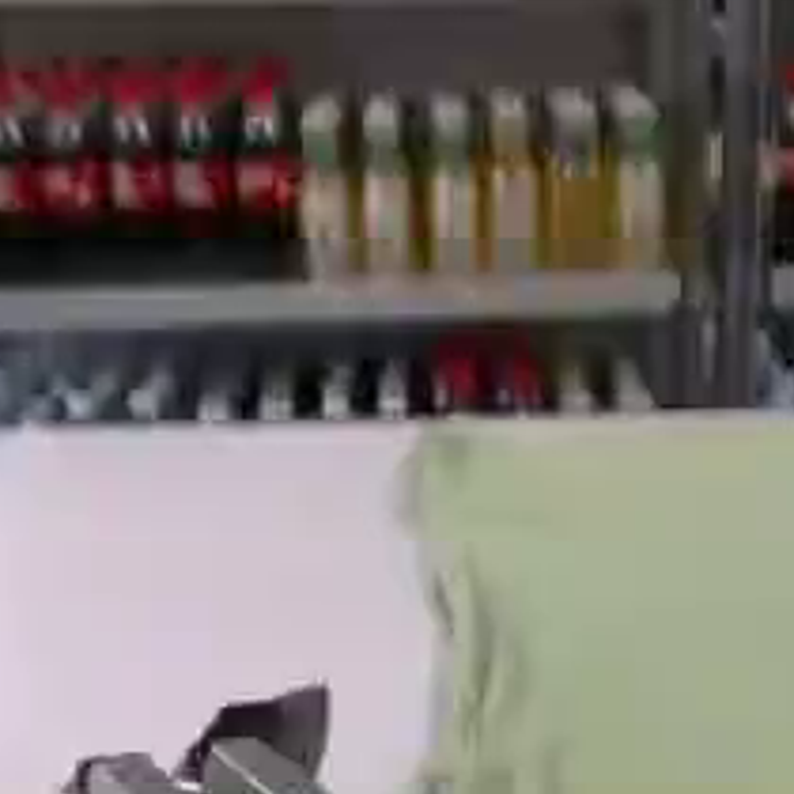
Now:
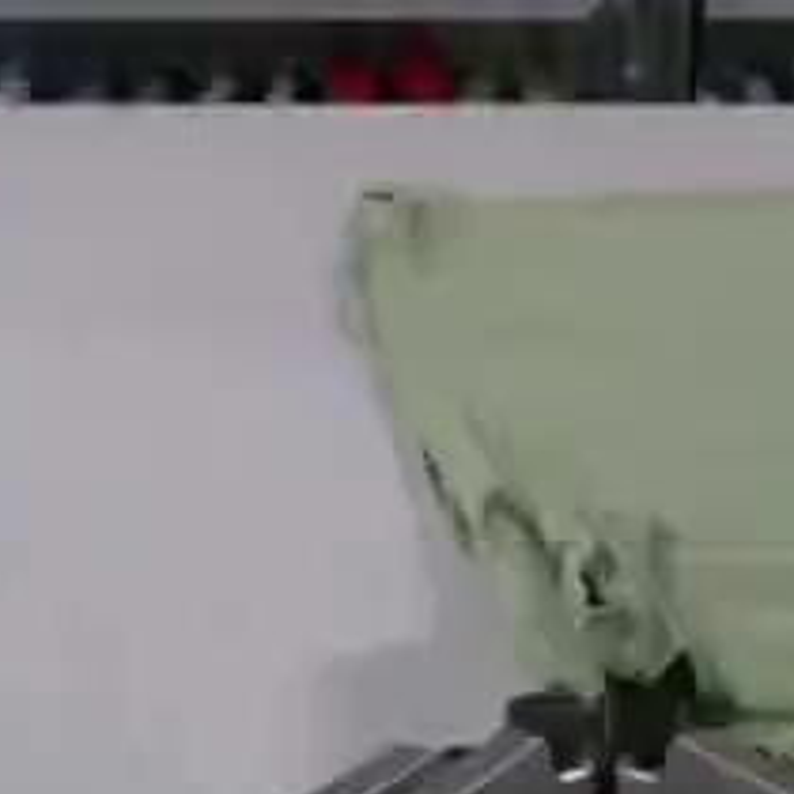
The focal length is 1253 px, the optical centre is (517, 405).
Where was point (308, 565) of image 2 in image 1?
out of view
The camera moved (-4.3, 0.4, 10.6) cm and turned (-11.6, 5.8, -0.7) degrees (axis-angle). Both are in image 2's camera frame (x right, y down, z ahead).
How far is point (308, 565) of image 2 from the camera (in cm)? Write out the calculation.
Match in image 1: out of view, so can't triangulate
Estimated depth ≈ 30.0 cm
